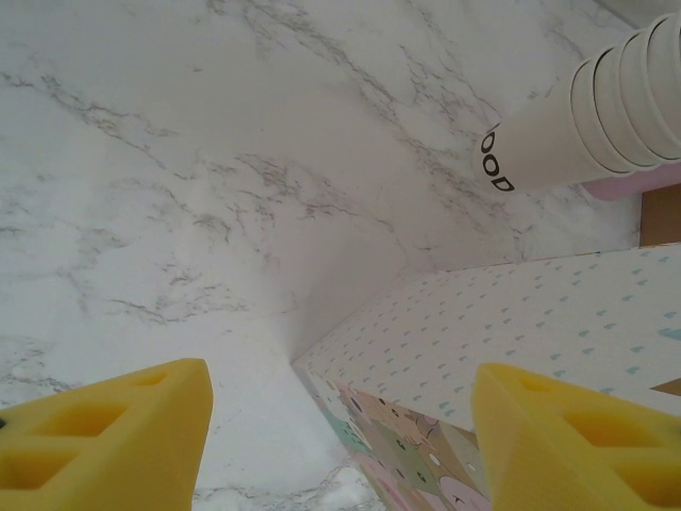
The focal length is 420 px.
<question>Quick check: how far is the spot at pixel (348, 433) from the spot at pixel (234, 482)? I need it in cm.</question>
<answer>7.9 cm</answer>
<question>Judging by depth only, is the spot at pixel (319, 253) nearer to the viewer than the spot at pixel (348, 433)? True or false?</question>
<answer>false</answer>
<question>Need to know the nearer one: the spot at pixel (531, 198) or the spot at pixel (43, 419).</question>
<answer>the spot at pixel (43, 419)</answer>
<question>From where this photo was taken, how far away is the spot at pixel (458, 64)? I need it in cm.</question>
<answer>38.8 cm</answer>
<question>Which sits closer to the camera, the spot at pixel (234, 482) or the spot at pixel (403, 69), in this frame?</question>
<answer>the spot at pixel (234, 482)</answer>
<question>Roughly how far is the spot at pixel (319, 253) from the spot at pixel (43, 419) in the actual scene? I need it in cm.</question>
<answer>24.5 cm</answer>
